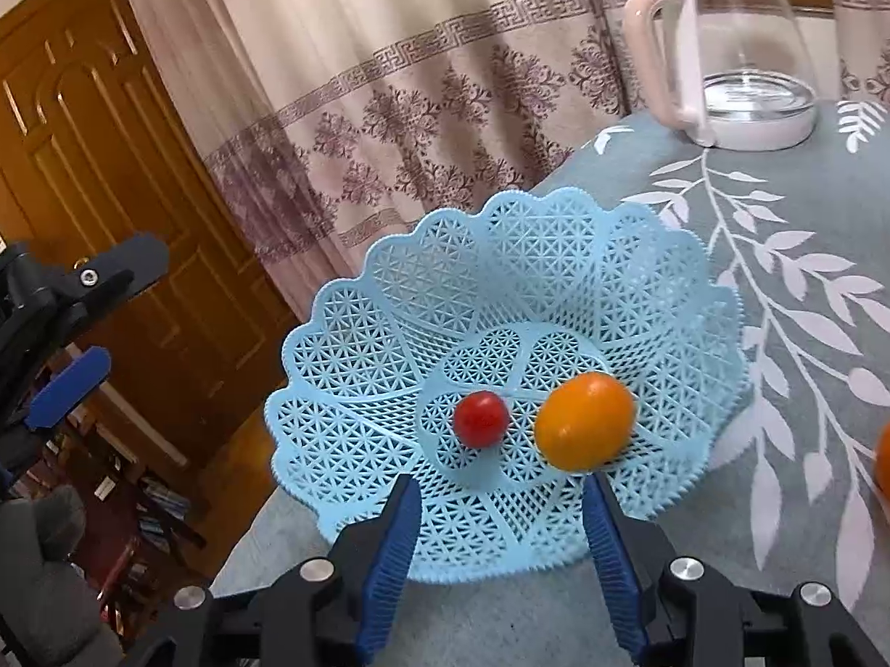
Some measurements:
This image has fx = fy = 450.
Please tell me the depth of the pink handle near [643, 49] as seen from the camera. Approximately 27.2 centimetres.
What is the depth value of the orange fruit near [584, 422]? Approximately 17.3 centimetres.
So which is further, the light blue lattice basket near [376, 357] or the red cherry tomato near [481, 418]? The light blue lattice basket.
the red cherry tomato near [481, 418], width Approximately 2.6 centimetres.
